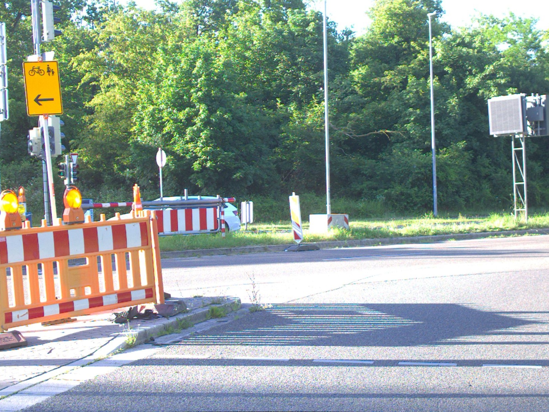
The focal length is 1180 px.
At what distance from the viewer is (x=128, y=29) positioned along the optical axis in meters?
60.6

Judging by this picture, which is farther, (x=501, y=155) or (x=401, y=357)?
(x=501, y=155)

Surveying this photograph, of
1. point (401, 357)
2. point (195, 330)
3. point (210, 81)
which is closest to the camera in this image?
point (401, 357)

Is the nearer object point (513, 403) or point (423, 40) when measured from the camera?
point (513, 403)

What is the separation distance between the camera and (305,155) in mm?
60214

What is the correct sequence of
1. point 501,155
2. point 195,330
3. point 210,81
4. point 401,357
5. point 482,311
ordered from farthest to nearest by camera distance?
point 501,155, point 210,81, point 482,311, point 195,330, point 401,357

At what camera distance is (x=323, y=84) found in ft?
221

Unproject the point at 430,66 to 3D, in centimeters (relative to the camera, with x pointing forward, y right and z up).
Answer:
(6651, 884, 781)

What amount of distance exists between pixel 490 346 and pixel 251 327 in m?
2.63

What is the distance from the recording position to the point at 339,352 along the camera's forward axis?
1056cm

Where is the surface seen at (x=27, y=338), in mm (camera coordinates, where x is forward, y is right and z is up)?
(10806, -2271, -1206)

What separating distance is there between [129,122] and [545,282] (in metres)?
46.9

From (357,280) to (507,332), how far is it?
20.5 ft

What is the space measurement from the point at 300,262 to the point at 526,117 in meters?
12.9

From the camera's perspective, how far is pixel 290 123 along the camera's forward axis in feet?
225

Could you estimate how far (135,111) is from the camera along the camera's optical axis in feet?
198

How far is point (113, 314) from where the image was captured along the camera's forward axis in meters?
13.2

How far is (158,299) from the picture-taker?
41.2ft

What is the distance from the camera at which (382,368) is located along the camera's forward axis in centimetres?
975

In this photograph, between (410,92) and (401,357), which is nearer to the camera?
(401,357)

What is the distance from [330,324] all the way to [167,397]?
4468 millimetres

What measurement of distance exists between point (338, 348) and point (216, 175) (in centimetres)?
4523

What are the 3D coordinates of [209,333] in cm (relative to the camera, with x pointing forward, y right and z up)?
(1194, -66, -128)
